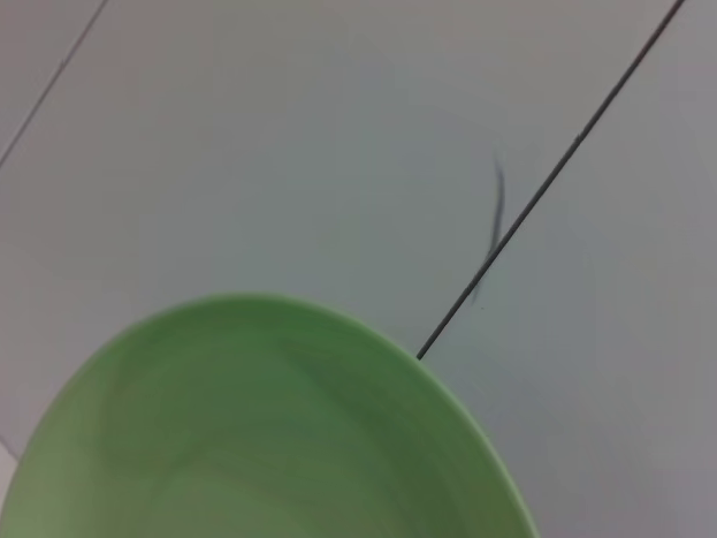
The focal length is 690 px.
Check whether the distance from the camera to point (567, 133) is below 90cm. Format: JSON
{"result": true}
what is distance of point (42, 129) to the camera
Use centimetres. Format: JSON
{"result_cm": 60.6}
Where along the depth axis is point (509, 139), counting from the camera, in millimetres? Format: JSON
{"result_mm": 472}
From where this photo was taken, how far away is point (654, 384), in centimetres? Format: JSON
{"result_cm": 42.7}
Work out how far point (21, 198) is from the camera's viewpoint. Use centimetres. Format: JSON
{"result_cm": 60.5}
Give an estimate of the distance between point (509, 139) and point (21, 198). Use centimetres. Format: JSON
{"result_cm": 41.3}
